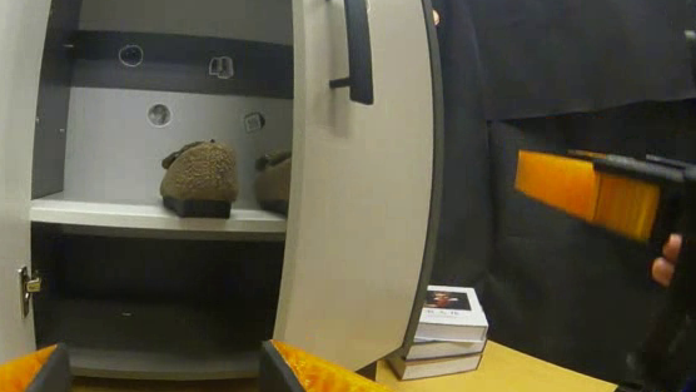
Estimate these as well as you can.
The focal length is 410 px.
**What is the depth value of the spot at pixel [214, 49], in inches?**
25.4

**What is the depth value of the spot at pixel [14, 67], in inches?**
9.4

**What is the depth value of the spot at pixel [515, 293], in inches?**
42.8

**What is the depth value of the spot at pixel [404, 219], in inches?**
16.5

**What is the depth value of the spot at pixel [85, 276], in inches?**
20.3

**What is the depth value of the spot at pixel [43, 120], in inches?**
15.5

